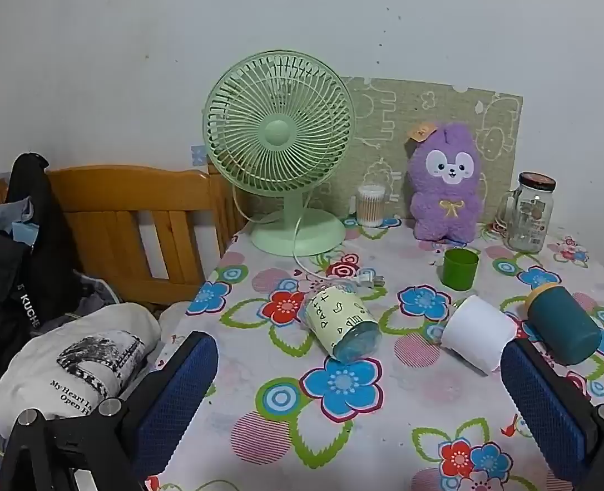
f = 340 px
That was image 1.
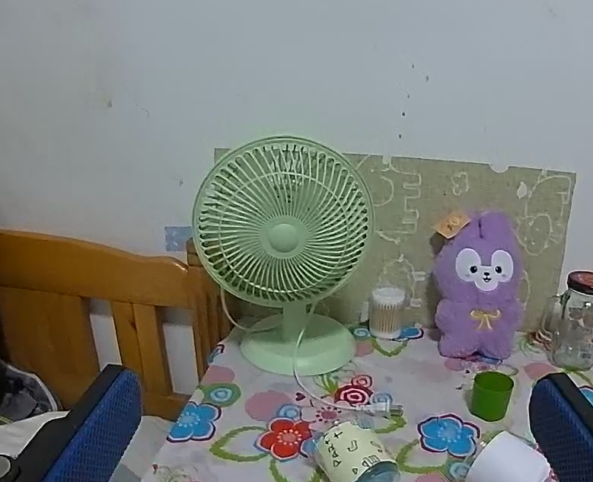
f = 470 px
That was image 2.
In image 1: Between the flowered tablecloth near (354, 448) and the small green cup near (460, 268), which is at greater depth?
small green cup
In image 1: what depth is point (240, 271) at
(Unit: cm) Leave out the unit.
53.5
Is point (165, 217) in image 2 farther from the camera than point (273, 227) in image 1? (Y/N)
Y
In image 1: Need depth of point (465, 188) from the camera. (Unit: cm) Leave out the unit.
55.3
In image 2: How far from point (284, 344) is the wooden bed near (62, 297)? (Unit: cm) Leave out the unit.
46.6
